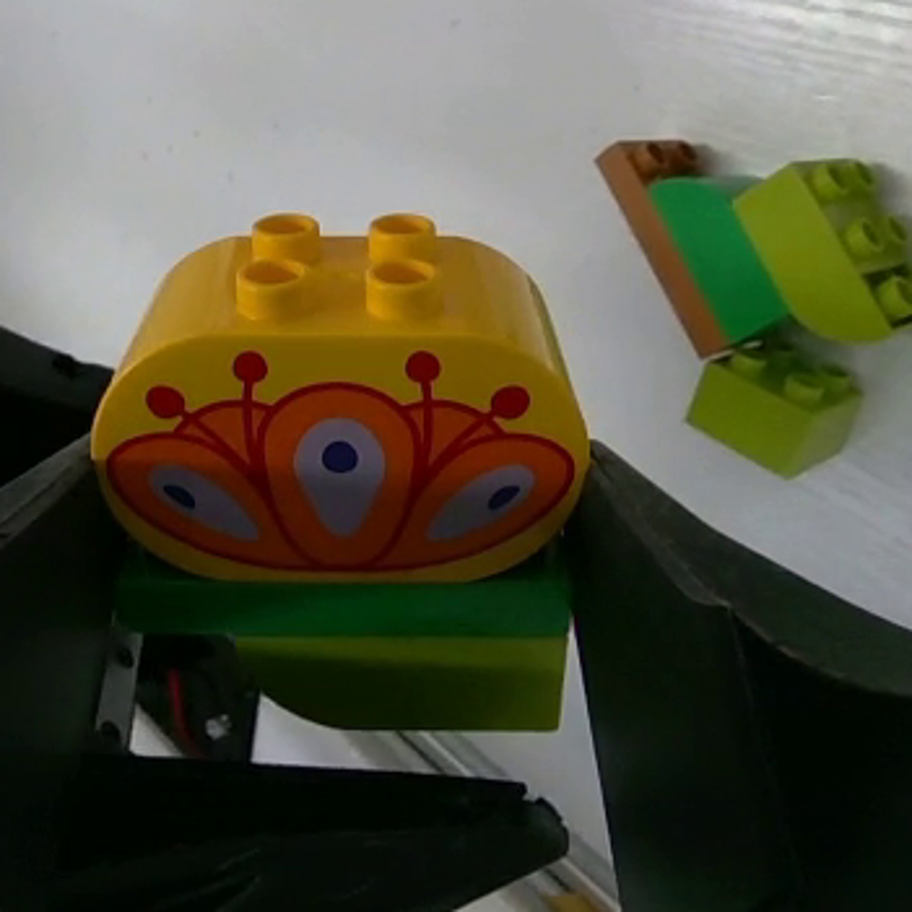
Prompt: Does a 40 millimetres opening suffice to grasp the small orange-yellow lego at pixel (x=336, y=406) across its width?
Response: No

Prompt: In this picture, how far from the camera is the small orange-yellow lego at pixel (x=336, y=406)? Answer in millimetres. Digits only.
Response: 121

